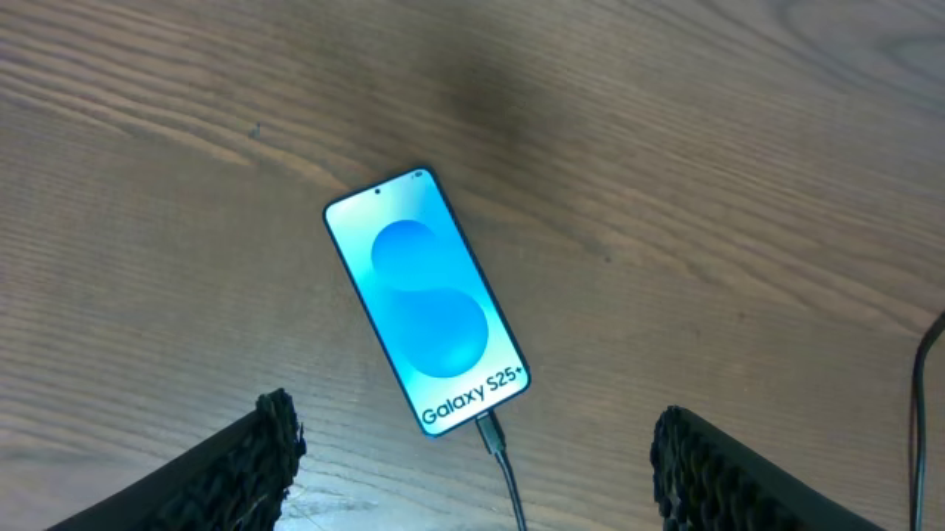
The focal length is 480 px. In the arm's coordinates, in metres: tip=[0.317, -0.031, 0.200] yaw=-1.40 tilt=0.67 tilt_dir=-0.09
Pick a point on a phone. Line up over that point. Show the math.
Phone: pixel (408, 258)
Going straight down, the gripper lands at: (407, 381)
Gap right in the image ≈ -0.002 m
Gap up in the image ≈ 0.075 m
Image right, in the arm's axes = (cos(yaw), sin(yaw)) = (cos(-1.40), sin(-1.40)) = (0.170, -0.985)
Image up, in the arm's axes = (-sin(yaw), cos(yaw)) = (0.985, 0.170)
Move = gap right · image right + gap up · image up = -0.002 · (0.170, -0.985) + 0.075 · (0.985, 0.170) = (0.074, 0.015) m
Target = tip + move = (0.317, -0.031) + (0.074, 0.015) = (0.391, -0.016) m
Distance to move = √(0.074² + 0.015²) = 0.076 m
Already lined up (within 0.02 m)? 0.076 ≥ 0.02, so no
